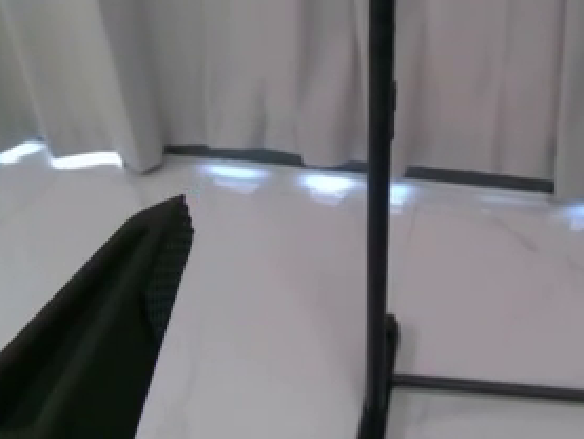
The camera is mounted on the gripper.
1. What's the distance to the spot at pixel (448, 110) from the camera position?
around 4.8 feet
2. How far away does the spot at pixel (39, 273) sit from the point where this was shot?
around 4.3 feet
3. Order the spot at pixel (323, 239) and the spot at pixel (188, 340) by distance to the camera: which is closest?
the spot at pixel (188, 340)
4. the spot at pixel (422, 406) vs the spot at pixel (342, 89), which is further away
the spot at pixel (342, 89)
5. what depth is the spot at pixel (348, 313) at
around 3.8 feet
